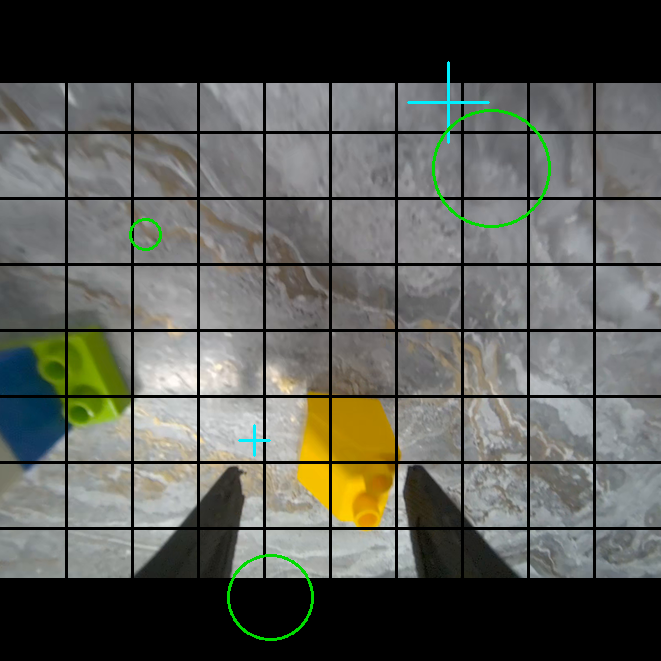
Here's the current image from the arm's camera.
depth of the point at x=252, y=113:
3.2 inches
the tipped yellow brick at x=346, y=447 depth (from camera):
3.7 inches
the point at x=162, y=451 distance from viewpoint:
4.7 inches
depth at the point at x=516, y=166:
3.7 inches
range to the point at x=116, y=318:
3.9 inches
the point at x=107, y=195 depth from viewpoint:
3.3 inches
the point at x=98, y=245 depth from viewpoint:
3.5 inches
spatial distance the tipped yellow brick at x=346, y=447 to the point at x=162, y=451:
3.3 inches
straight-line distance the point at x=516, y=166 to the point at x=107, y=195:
5.3 inches
